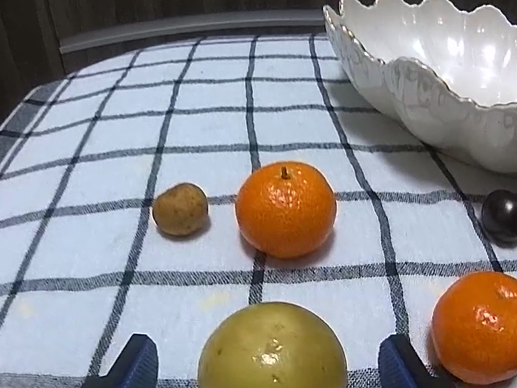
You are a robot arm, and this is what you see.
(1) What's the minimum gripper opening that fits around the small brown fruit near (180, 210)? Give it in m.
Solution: 0.028 metres
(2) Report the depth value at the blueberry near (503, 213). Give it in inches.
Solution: 7.1 inches
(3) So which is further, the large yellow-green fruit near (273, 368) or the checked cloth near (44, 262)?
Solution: the checked cloth
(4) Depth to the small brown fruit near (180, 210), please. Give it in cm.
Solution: 18.4 centimetres
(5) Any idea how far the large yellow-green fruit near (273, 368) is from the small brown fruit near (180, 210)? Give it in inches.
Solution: 4.1 inches
